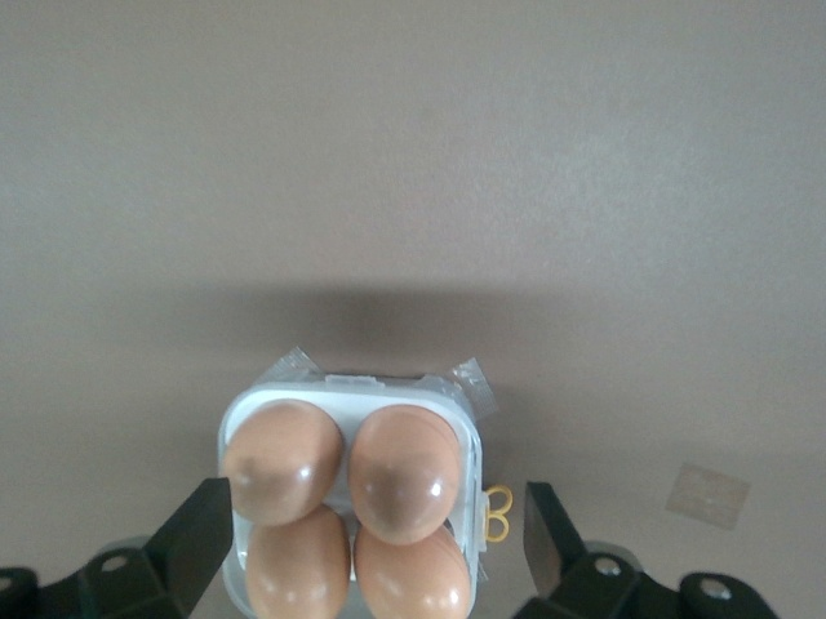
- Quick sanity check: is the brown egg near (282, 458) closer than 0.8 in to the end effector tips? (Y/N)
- N
